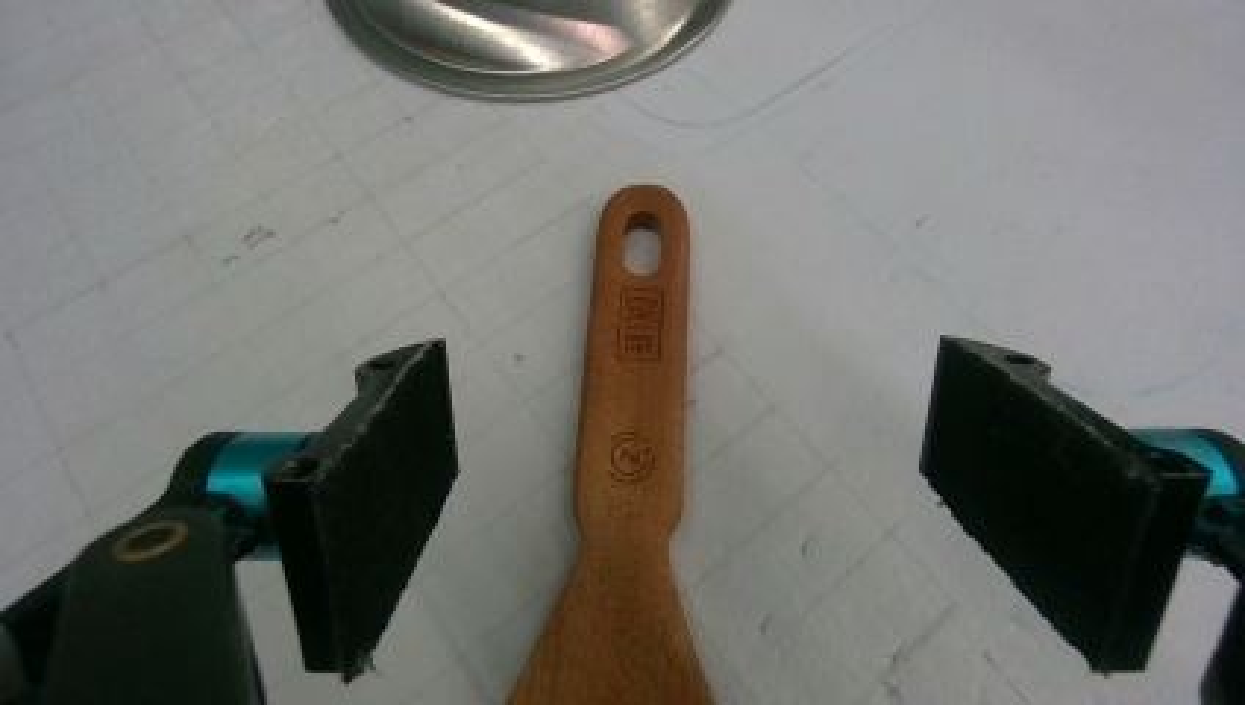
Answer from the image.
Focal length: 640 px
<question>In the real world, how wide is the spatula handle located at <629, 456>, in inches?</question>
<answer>About 1 in across.</answer>
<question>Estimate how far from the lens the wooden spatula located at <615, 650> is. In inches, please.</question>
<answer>Looks like 5 in.</answer>
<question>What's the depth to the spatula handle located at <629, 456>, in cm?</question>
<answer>The depth is 14 cm.</answer>
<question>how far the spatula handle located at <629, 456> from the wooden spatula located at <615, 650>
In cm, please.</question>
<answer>Straight line: 4 cm.</answer>
